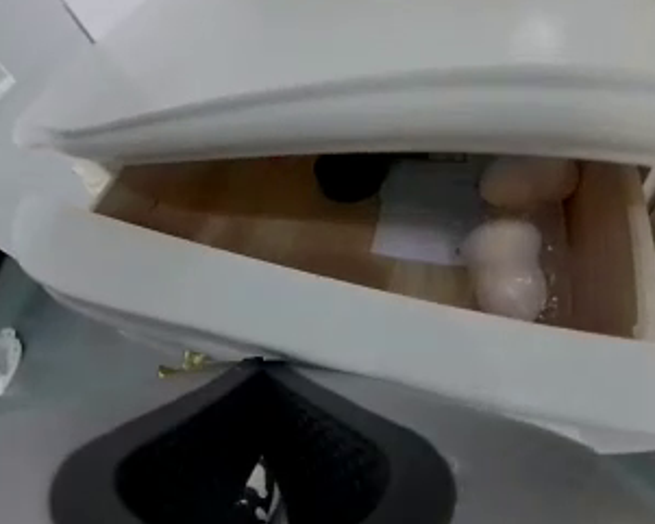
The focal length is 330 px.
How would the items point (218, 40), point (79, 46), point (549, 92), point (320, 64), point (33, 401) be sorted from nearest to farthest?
point (549, 92), point (320, 64), point (218, 40), point (79, 46), point (33, 401)

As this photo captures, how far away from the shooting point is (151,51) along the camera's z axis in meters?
0.170

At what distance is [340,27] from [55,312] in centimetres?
150.8

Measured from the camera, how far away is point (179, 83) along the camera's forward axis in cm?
12.6

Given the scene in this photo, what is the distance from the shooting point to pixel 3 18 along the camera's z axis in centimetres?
37.9

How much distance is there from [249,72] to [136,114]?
6.1 centimetres

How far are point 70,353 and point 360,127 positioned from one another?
1.301m

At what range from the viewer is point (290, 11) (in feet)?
0.435

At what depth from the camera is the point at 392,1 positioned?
110 mm

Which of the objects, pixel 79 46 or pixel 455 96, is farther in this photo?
pixel 79 46

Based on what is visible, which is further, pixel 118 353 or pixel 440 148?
pixel 118 353

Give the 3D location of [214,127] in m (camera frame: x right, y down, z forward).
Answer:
(-0.043, -0.051, 0.113)

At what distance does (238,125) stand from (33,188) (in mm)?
831

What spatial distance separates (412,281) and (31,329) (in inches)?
61.21

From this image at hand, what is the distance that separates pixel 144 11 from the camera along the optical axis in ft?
0.891

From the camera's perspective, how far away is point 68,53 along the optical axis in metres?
0.557

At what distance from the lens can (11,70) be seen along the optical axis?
0.448 m

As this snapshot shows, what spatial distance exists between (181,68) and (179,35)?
6.5cm

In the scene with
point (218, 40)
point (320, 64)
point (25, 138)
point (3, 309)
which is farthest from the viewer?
point (3, 309)

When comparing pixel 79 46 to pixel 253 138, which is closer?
pixel 253 138

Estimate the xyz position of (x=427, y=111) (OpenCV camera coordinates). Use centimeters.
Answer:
(3.0, -4.2, 8.8)

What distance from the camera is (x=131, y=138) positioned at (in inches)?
5.08

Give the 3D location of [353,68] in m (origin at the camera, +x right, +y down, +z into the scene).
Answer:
(0.010, -0.060, 0.093)
